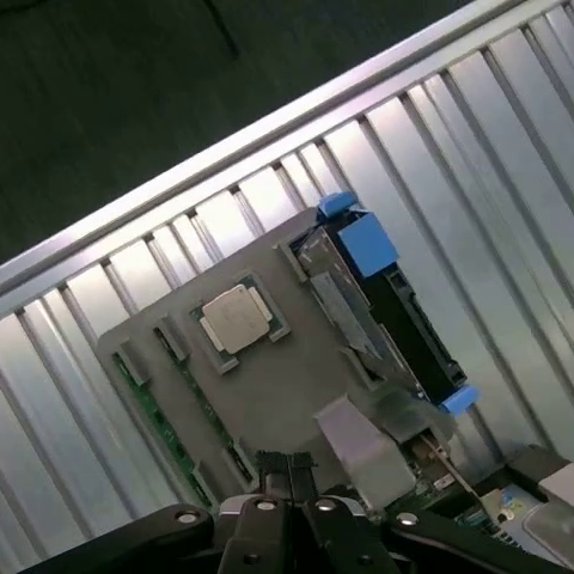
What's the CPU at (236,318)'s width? Just about 3.8cm.
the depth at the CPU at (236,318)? I'd say 35.9cm.
